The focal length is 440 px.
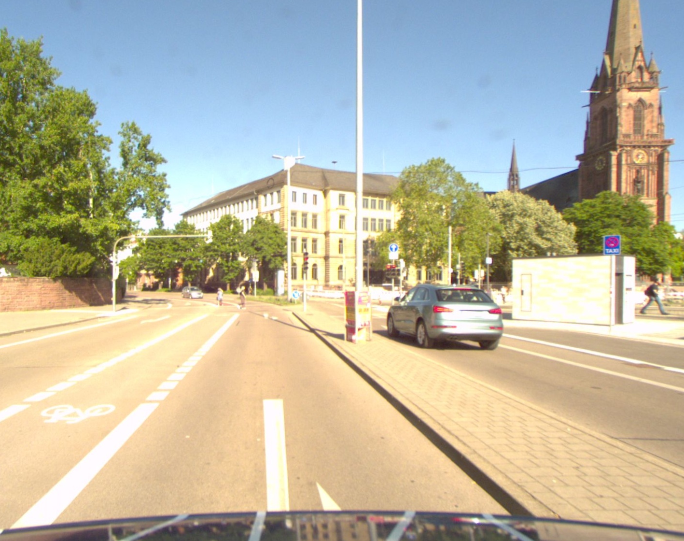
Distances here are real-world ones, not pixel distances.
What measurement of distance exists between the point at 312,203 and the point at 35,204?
51688 mm

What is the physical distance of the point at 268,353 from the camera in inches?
420

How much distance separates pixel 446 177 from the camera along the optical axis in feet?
225

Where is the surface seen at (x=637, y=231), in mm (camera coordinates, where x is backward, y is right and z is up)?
(-85080, 48181, 6277)

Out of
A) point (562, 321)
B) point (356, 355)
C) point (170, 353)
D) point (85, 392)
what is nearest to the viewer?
point (85, 392)

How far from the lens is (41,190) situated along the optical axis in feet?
91.5

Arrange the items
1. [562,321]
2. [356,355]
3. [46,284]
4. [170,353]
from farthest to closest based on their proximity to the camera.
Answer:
[46,284]
[562,321]
[170,353]
[356,355]

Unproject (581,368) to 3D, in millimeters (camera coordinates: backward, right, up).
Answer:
(-10173, 4831, -2063)

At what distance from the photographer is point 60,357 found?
10.1 m

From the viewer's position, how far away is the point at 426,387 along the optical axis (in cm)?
683

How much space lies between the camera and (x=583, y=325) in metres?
19.8

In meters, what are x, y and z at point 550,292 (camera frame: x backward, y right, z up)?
(-20.79, 8.59, -1.00)

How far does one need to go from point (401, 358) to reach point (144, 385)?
515 centimetres

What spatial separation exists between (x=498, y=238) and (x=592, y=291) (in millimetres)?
48354

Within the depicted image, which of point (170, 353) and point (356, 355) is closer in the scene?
point (356, 355)

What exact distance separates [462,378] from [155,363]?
6411 millimetres

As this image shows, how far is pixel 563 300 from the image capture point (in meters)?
20.4

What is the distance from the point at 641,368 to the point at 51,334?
1802 centimetres

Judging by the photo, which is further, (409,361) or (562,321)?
(562,321)

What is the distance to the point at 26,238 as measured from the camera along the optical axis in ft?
90.5

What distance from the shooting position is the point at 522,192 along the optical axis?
75.1 m

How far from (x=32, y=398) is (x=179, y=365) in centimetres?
321

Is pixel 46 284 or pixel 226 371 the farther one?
pixel 46 284
